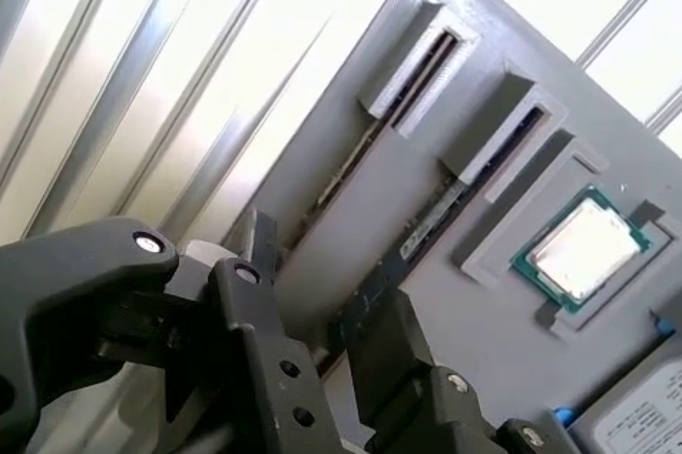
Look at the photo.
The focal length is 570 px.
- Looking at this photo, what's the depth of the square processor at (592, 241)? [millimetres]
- 200 millimetres.
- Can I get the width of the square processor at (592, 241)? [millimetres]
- That'd be about 36 millimetres.
